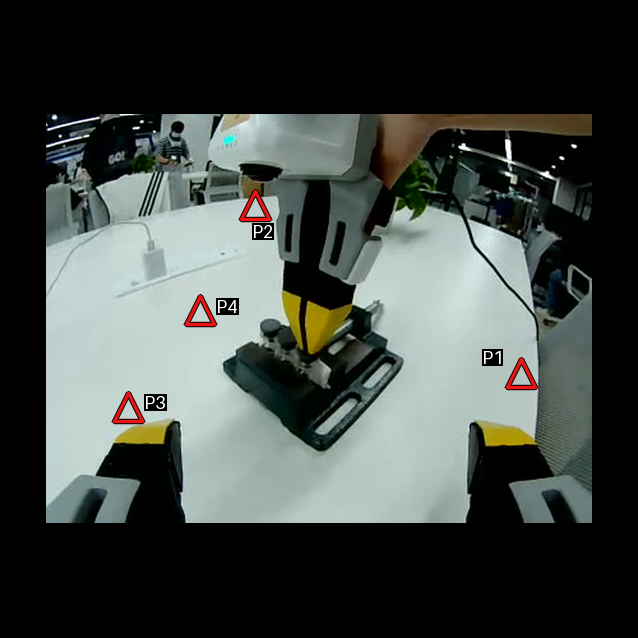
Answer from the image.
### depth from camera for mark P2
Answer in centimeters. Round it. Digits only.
102

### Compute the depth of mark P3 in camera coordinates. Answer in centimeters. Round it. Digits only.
20

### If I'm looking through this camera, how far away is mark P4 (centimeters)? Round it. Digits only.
35

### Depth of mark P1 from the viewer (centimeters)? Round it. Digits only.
30

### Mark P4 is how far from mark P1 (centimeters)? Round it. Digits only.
46

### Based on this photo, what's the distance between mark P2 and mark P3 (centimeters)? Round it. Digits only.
99

